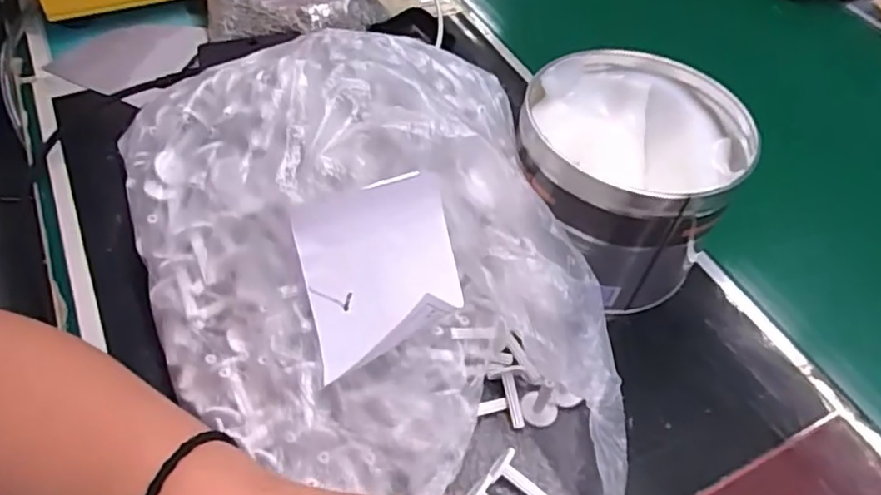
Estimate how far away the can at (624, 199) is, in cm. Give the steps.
Edges: (634, 51), (634, 314)
Actual size ≈ 16.2 cm
Size in pixels = 314 - 51 = 263 px
Focal length ≈ 630 px
Distance from the camera = focal length · actual size / size in pixels = 630 · 16.2 / 263 = 38.8 cm
